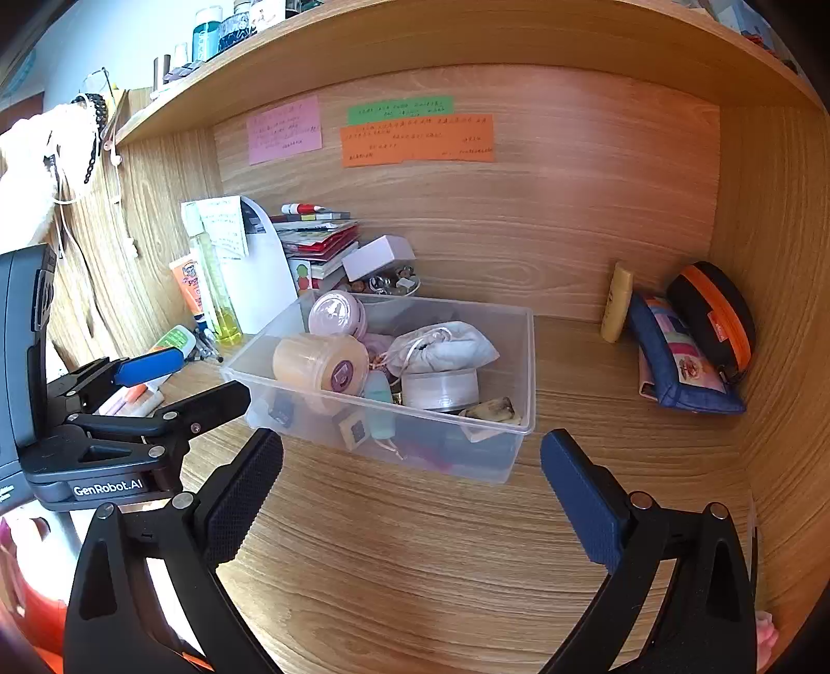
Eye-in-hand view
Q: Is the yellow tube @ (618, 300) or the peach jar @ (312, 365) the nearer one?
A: The peach jar is nearer the lens.
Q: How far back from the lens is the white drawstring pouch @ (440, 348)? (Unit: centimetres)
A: About 27.3 cm.
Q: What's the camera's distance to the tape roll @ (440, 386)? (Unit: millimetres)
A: It's 250 mm away.
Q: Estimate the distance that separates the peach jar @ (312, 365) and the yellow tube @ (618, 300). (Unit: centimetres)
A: Around 34.8 cm, point to point.
